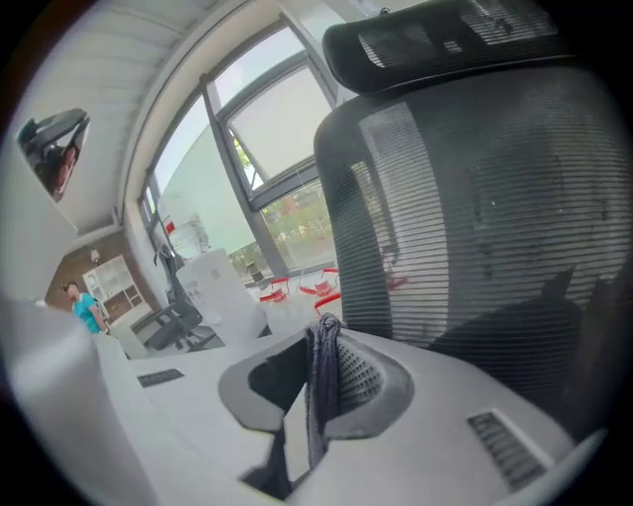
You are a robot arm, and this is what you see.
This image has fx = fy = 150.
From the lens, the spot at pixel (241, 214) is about 48.3 inches away.
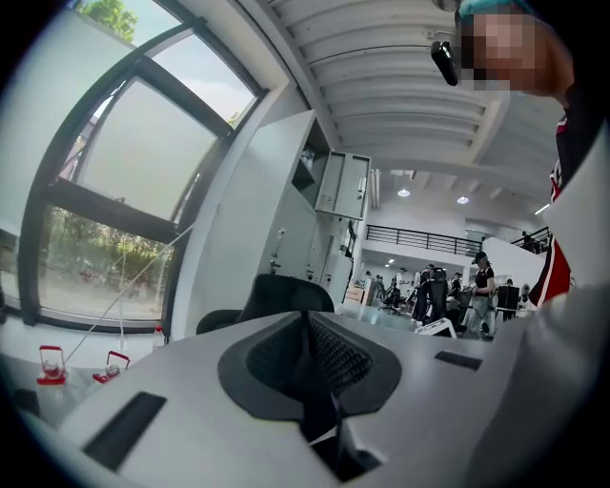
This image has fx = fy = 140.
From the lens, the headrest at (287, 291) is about 18.4 inches away.
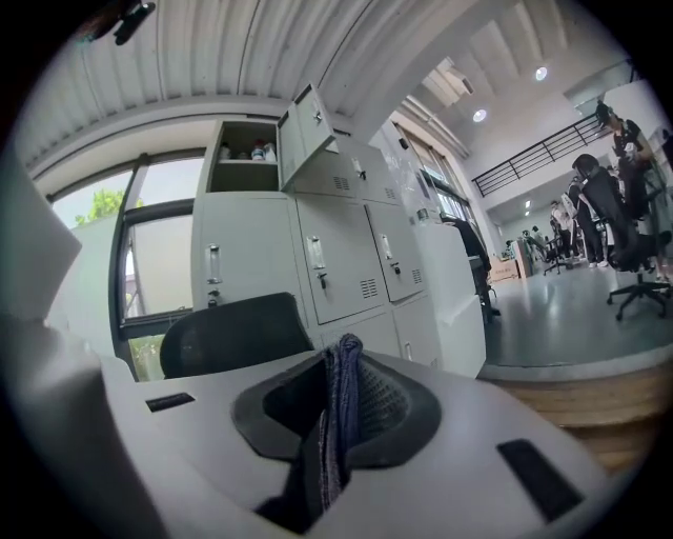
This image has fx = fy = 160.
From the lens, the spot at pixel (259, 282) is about 16.1 inches away.
